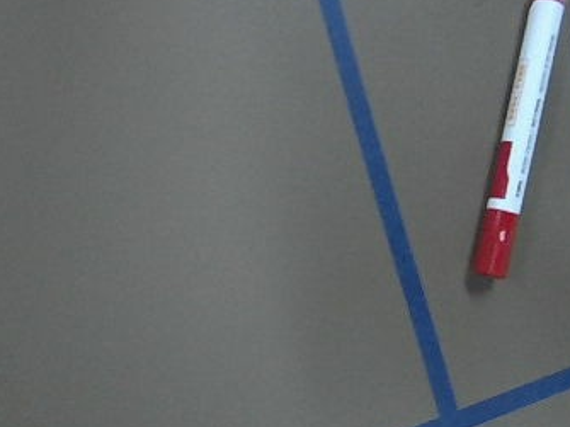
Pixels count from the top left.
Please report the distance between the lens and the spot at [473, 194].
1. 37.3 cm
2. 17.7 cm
1. 37.3 cm
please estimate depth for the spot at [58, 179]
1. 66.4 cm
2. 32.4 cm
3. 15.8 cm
2. 32.4 cm
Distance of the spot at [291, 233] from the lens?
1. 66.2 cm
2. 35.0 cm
2. 35.0 cm
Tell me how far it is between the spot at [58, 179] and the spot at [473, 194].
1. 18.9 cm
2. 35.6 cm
1. 18.9 cm
